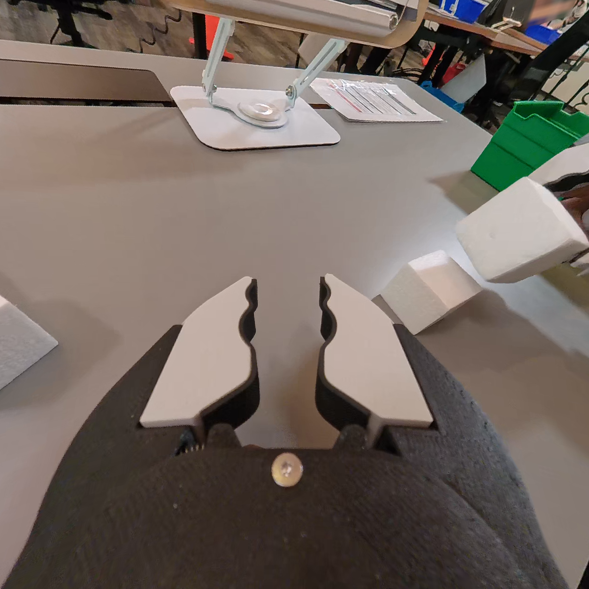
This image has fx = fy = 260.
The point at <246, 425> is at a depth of 160 mm.
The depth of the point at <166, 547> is 40 mm.
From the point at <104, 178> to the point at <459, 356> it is 373 mm.
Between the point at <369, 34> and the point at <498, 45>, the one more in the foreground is the point at <369, 34>.
